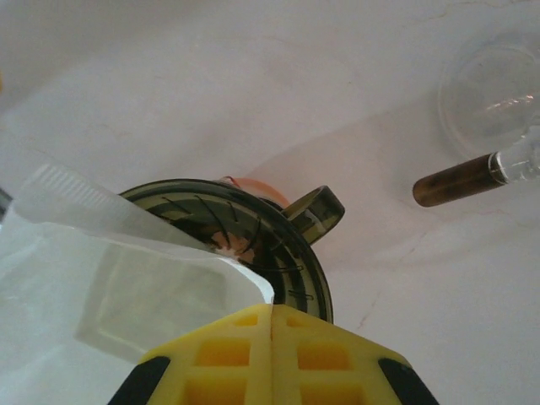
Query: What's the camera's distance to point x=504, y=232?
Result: roughly 27.2 cm
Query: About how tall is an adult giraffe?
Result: Around 4.5 to 5.5 metres
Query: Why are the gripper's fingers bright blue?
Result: The gripper's fingers are yellow, not blue.
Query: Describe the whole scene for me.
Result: Yellow gripper fingers reach in from the bottom, at the edge of a thin, translucent white paper item. Beneath it is a dark, see-through ribbed dripper with a handle, standing on a pale surface. On the right are a clear round object and a clear piece with a dark brown end.
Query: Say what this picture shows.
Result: A yellow gripper is at a thin white paper item over a dark ribbed dripper on a pale surface.
